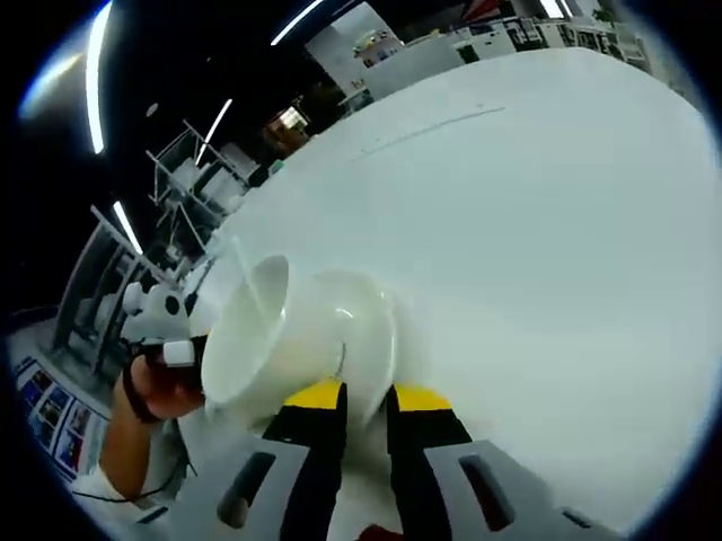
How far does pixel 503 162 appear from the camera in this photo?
0.586 feet

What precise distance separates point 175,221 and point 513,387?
3.689 feet

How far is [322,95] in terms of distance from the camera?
420.3 centimetres

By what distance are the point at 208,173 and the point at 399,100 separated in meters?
2.476

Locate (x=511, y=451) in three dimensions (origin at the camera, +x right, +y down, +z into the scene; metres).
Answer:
(0.067, 0.082, 0.071)

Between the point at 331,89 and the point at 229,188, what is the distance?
12.449 feet

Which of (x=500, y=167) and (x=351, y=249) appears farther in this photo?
(x=351, y=249)

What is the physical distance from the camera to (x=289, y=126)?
14.685 ft

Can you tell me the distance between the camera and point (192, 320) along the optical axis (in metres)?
0.524

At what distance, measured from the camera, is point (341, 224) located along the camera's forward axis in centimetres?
28.3

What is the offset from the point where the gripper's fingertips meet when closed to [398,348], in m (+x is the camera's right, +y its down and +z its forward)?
(0.009, -0.008, 0.016)

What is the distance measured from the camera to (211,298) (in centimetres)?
49.0

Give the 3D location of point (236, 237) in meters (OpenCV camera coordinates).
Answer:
(-0.427, -0.116, 0.692)

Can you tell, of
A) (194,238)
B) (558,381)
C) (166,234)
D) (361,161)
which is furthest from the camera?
(166,234)

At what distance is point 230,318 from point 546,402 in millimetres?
204

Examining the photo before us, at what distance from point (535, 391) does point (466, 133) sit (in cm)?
28.8

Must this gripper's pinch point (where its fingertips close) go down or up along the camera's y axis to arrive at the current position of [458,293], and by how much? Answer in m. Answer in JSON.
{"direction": "up", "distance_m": 0.042}

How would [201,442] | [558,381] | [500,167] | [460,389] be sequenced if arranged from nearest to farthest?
[558,381] < [460,389] < [500,167] < [201,442]

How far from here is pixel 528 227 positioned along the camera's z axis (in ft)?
0.433

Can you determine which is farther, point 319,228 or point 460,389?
point 319,228

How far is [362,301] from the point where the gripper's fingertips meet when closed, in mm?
48

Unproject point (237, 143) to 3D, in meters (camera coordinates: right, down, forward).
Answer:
(-3.046, -3.045, 4.417)

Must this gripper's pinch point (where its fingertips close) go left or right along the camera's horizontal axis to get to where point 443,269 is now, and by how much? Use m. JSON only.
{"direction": "right", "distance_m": 0.041}

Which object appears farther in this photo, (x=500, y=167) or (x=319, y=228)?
(x=319, y=228)

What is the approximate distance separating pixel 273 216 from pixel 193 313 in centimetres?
37.8

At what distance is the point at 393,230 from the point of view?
0.216m

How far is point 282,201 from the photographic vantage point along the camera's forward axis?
558 millimetres
